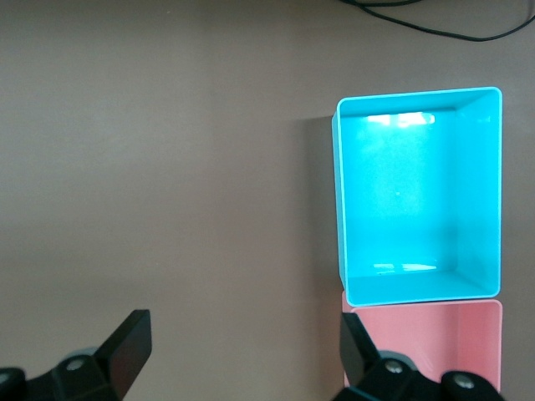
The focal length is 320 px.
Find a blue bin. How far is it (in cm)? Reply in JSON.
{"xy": [419, 154], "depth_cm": 58.0}
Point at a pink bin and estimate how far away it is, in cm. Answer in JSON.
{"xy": [445, 336], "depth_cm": 61.2}
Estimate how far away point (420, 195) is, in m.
0.588
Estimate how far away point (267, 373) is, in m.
0.627
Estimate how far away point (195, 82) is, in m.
0.571
